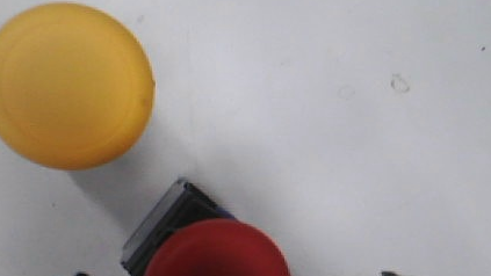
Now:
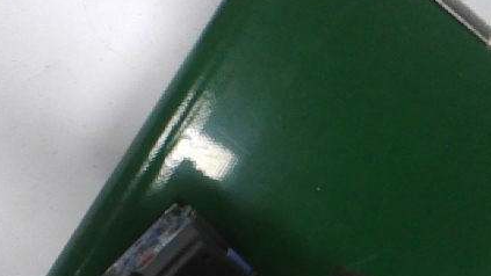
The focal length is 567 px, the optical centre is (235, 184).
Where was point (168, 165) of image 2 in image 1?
out of view
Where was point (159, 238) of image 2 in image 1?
moved
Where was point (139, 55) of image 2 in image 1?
out of view
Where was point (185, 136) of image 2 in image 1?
out of view
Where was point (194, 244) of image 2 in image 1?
moved
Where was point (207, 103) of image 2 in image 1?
out of view
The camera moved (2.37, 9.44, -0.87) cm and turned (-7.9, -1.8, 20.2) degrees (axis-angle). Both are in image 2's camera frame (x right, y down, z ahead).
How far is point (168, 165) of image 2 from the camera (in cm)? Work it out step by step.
Same point in image 1: out of view, so can't triangulate
Estimated depth ≈ 17.1 cm
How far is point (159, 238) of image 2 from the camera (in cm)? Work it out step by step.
Same point in image 1: it moved, so can't triangulate
Estimated depth ≈ 14.9 cm
